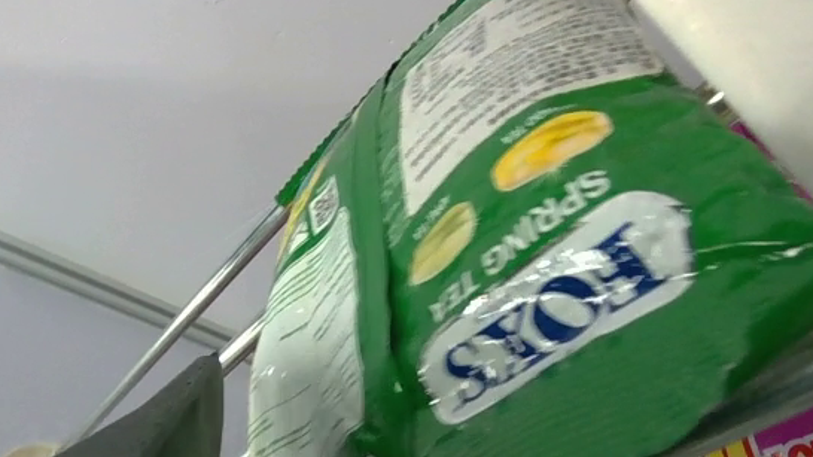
<question>Tell me whether the green bag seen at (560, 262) is left or right of the end effector.
1: right
2: left</question>
<answer>1</answer>
